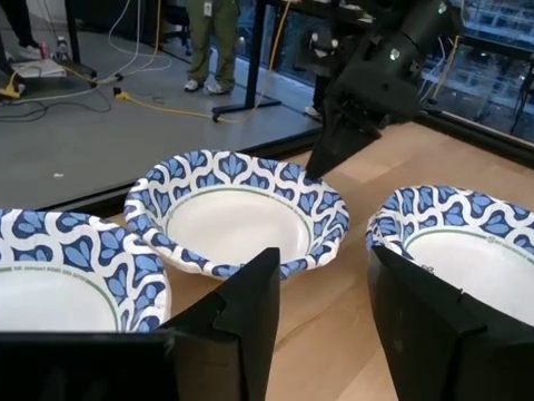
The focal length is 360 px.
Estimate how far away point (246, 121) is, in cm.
265.6
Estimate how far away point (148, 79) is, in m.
3.038
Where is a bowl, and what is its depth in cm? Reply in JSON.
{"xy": [218, 205], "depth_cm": 35.5}
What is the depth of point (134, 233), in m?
0.251
